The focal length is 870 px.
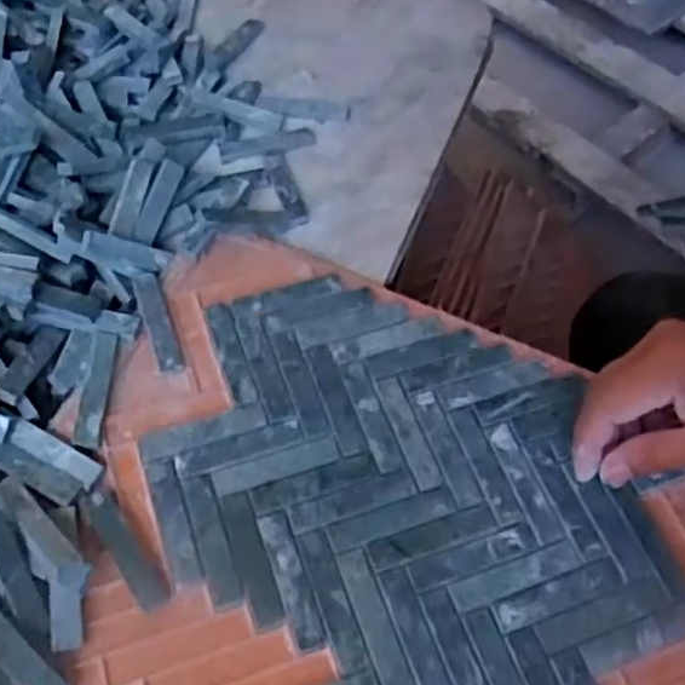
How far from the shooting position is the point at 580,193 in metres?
1.08

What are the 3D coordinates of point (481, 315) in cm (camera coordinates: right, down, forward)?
(11.8, -2.4, 74.4)

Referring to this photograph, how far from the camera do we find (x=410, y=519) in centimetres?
42.2

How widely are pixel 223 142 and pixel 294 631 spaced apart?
0.31 metres

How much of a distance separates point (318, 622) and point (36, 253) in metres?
0.24

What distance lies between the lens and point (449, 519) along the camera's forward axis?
424 millimetres

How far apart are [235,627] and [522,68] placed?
0.95 metres

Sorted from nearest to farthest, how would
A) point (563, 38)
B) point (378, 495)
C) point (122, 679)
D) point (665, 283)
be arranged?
point (122, 679) < point (378, 495) < point (665, 283) < point (563, 38)

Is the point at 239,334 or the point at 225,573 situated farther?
the point at 239,334

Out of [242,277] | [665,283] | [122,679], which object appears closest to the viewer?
[122,679]

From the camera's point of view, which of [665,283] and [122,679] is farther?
[665,283]

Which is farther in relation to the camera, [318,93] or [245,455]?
[318,93]

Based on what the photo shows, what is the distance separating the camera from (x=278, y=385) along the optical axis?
0.45 m

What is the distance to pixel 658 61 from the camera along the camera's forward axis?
3.894 ft

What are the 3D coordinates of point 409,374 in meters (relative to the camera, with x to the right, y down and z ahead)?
(0.035, 0.016, 0.460)

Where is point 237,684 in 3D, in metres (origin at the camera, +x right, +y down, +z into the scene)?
(-0.045, 0.146, 0.387)

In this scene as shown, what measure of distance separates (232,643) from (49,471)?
119mm

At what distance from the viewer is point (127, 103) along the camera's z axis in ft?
1.85

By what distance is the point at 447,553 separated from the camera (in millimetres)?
416

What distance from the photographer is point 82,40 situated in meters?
0.58

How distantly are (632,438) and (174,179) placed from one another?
292 millimetres

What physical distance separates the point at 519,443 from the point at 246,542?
0.14 metres

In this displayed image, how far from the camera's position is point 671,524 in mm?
434
